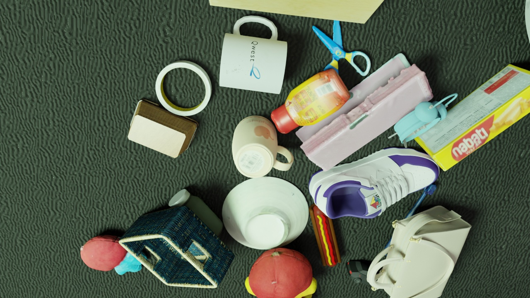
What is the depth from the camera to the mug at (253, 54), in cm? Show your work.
Edge pixels: (253, 15), (253, 90)
True span across the view ≈ 12.1 cm
Apparent span = 90 - 15 = 75 px
Focal length ≈ 380 px
Distance from the camera = focal length · true span / apparent span = 380 · 12.1 / 75 = 61.3 cm
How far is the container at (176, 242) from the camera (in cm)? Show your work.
Edge pixels: (140, 216), (217, 286)
True span across the view ≈ 19.5 cm
Apparent span = √((217 - 140)² + (286 - 216)²) = 104 px
Distance from the camera = focal length · true span / apparent span = 380 · 19.5 / 104 = 71.2 cm
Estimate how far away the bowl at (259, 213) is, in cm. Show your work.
Edge pixels: (221, 213), (308, 213)
True span across the view ≈ 17.1 cm
Apparent span = 308 - 221 = 87 px
Distance from the camera = focal length · true span / apparent span = 380 · 17.1 / 87 = 74.7 cm
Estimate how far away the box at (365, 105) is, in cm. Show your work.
Edge pixels: (305, 155), (422, 71)
True span across the view ≈ 25.4 cm
Apparent span = √((422 - 305)² + (155 - 71)²) = 144 px
Distance from the camera = focal length · true span / apparent span = 380 · 25.4 / 144 = 67.0 cm
